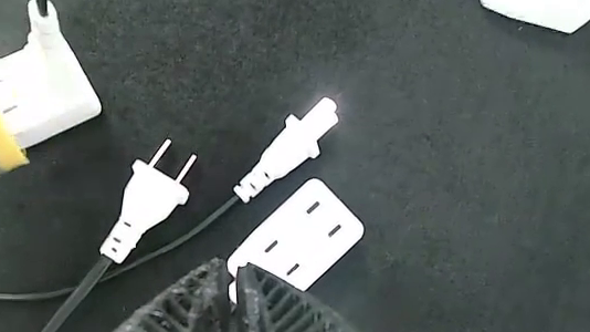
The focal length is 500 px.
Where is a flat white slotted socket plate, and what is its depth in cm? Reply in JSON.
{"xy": [299, 229], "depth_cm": 18.8}
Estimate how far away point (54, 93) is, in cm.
19.4
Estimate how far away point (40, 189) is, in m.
0.20
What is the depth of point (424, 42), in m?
0.23
